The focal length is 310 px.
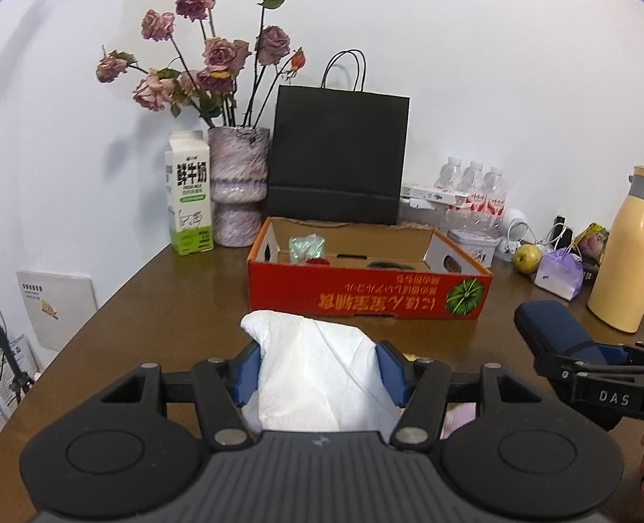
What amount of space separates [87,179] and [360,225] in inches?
28.73

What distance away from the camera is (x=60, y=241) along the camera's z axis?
0.697 metres

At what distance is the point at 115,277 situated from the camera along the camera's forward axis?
0.749 m

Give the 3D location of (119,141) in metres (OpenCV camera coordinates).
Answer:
(-0.512, -0.309, 0.619)

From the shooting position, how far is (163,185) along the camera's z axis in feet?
2.197

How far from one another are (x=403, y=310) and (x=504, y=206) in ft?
1.791

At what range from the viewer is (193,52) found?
55.7 centimetres

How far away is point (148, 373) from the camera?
0.083 metres

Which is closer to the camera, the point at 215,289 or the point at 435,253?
the point at 215,289

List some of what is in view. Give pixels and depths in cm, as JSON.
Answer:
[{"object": "red cardboard box", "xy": [365, 295], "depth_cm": 38.2}, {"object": "white crumpled tissue", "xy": [315, 368], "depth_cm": 13.0}, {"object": "case", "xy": [551, 328], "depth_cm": 19.9}, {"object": "black paper bag", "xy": [338, 157], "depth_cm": 56.2}, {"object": "milk carton", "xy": [189, 194], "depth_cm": 52.6}]

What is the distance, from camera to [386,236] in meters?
0.592

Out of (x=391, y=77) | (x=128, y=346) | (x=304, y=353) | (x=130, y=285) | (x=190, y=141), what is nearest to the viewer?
(x=304, y=353)

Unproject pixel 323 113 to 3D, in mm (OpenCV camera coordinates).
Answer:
(4, -277, 535)

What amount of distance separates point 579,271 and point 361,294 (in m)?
0.548

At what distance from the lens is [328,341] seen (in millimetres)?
140

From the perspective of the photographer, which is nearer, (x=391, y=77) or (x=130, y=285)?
(x=130, y=285)

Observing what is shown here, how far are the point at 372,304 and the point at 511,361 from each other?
0.197 metres

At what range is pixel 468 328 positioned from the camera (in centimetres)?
38.6
